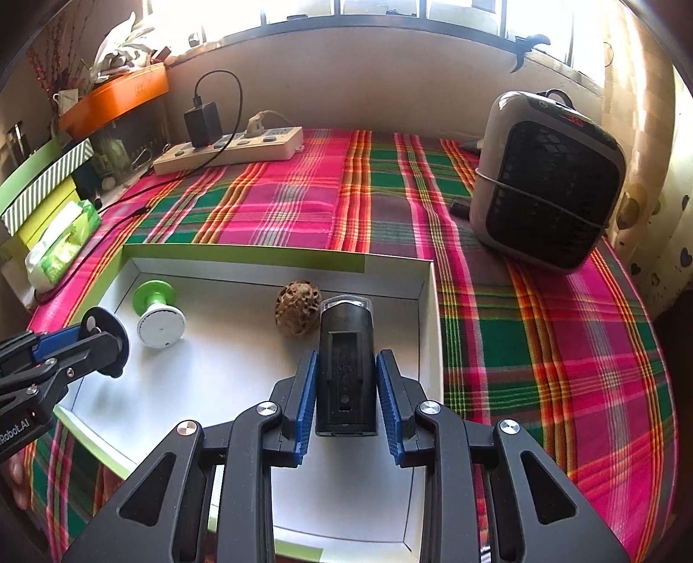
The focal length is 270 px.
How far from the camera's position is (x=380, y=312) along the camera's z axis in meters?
0.160

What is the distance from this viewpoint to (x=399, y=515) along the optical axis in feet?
0.291

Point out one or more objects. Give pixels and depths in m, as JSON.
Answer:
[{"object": "grey fan heater", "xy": [550, 182], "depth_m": 0.128}, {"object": "brown walnut", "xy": [299, 314], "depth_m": 0.135}]

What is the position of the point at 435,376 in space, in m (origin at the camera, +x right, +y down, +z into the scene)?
(0.038, 0.036, 0.105)

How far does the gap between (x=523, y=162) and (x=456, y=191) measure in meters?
0.132

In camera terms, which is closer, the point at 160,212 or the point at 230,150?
the point at 160,212

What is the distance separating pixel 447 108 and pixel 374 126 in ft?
0.441

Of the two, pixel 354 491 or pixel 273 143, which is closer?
pixel 354 491

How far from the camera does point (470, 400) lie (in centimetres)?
12.5

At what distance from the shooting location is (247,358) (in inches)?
5.61

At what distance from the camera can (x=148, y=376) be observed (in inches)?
5.19

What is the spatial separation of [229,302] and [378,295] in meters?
0.098

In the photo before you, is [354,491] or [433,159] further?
[433,159]

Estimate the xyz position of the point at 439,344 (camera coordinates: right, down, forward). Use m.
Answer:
(0.040, 0.023, 0.107)

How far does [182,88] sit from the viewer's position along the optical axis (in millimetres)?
357

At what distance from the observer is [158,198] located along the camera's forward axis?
0.281 metres

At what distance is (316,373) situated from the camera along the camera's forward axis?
4.24 inches

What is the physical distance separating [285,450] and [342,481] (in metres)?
0.059
